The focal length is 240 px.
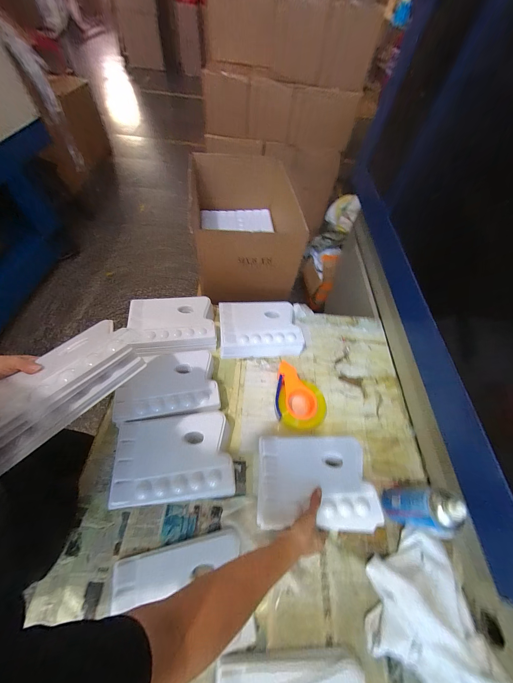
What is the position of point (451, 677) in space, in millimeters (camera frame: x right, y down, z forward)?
(316, 544, 374)

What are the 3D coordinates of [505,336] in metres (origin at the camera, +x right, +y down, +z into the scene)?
(0.816, -0.020, 0.767)

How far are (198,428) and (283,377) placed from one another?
24.4cm

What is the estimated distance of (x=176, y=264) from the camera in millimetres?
1832

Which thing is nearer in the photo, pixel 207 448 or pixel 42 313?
pixel 207 448

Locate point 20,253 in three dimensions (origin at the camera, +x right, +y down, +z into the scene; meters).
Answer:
(-1.572, -0.590, 1.576)

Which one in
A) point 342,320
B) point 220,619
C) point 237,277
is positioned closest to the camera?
point 220,619

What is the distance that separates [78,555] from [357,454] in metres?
0.590

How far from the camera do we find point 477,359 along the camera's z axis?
2.697 ft

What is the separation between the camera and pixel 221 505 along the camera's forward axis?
503 mm

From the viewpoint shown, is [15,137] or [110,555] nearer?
[110,555]

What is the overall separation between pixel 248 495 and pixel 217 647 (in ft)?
0.852

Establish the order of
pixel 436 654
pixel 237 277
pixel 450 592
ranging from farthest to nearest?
pixel 237 277 > pixel 450 592 > pixel 436 654

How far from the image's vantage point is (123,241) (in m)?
1.977

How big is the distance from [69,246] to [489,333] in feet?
8.365

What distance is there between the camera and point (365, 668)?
1.271ft

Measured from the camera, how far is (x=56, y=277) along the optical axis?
164.1cm

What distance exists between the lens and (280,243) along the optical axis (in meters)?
0.714

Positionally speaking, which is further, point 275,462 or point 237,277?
point 237,277

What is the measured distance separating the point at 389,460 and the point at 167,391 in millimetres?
571

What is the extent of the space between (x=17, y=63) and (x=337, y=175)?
2.330 metres

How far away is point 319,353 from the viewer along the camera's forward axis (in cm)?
72.6

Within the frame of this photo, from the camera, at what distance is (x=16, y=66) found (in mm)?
1441
